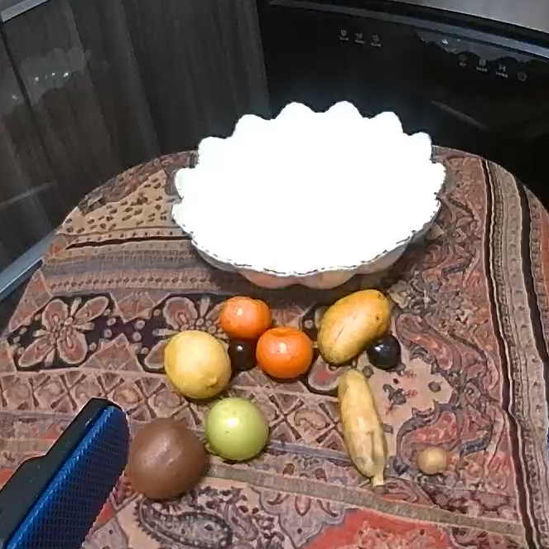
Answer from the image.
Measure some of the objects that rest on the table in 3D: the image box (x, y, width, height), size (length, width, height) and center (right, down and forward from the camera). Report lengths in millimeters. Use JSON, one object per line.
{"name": "green apple", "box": [205, 397, 64, 64], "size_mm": [43, 40, 39], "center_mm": [-29, 122, 378]}
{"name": "yellow banana", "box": [337, 368, 51, 118], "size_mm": [89, 28, 21], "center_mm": [64, 117, 376]}

